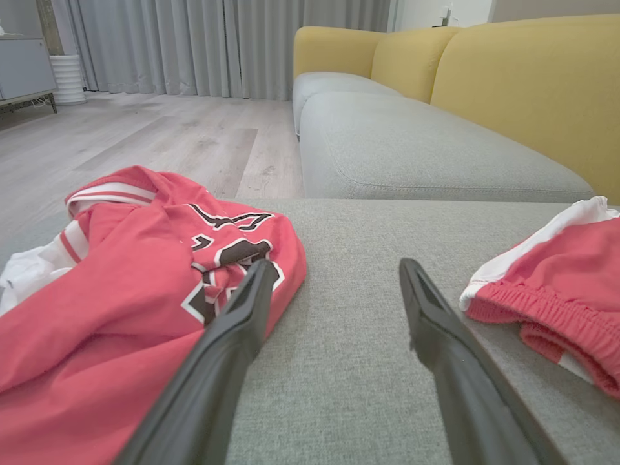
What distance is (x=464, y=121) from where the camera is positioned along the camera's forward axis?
3.144 feet

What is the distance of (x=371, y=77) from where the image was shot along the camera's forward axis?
2504 millimetres

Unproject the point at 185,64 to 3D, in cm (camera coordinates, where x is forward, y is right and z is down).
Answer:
(322.8, -120.7, -164.8)

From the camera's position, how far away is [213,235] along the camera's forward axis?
219 mm

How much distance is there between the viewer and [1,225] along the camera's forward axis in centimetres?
104.2

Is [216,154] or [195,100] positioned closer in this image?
[216,154]

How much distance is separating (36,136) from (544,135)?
2437 millimetres

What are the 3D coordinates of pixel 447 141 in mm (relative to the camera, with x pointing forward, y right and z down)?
(682, 307, -203)

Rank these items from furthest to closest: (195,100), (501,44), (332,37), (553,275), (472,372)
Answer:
(195,100), (332,37), (501,44), (553,275), (472,372)

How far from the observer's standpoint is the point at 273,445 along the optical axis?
13.3 cm

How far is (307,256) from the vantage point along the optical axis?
257 millimetres

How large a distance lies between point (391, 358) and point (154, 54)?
3811 mm

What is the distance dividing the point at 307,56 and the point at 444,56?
1446 millimetres

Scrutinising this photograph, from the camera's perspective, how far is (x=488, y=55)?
1.046 metres

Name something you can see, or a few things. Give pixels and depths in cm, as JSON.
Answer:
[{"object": "garment", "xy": [116, 304], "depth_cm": 14.7}]

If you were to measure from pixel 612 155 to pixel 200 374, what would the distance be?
866 millimetres

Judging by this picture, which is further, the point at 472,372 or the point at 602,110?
the point at 602,110

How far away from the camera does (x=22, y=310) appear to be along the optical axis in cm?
16.2
